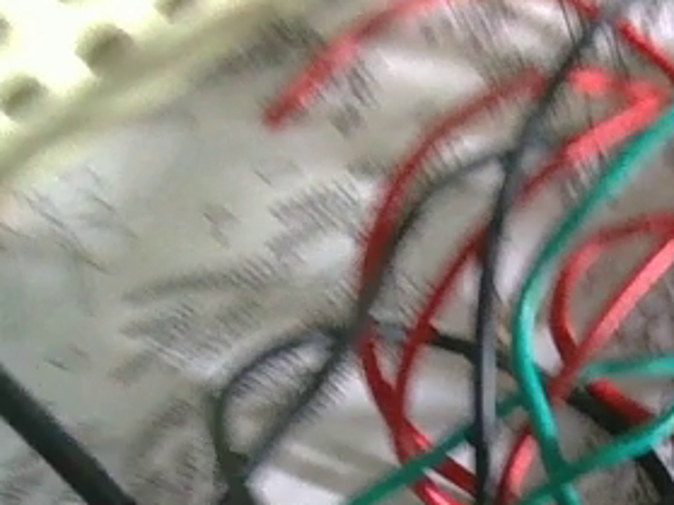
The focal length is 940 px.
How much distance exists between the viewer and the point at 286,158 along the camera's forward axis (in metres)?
0.18

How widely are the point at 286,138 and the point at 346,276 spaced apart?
29mm

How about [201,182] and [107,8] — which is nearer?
[107,8]

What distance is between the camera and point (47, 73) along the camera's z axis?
156mm

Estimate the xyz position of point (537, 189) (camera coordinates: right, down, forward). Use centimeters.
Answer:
(3.6, -1.1, 16.8)

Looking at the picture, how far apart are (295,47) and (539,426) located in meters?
0.09

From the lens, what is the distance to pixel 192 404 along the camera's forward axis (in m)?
0.16

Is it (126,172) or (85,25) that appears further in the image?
(126,172)

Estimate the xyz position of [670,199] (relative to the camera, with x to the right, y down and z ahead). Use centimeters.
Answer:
(6.1, -1.0, 16.8)

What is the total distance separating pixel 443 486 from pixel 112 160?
8.3 cm

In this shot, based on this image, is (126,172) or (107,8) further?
(126,172)

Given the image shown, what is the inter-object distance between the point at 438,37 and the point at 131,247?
0.07 m

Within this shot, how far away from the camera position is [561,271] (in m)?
0.15

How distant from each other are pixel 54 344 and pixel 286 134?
54mm

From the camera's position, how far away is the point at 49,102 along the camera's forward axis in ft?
0.53

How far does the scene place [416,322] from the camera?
0.15m

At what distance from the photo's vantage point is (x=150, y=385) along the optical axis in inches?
6.32

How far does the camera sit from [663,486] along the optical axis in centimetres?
14.4

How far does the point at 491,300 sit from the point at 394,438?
0.03 meters

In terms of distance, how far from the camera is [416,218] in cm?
16.8

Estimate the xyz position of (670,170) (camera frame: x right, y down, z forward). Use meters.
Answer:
(0.062, -0.016, 0.171)
